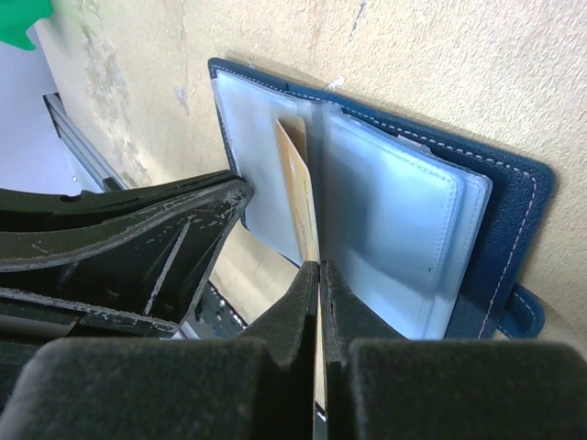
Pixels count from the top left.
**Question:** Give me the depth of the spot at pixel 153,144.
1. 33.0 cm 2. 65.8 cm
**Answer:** 1

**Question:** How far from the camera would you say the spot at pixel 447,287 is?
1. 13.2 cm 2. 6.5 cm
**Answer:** 1

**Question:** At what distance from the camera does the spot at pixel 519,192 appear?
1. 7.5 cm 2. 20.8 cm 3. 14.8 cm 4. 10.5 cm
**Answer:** 4

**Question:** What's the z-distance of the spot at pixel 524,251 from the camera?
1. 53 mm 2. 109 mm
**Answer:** 2

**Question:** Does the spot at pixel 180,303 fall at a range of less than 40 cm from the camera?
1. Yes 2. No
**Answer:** 1

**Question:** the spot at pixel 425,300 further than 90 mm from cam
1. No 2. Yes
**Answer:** 2

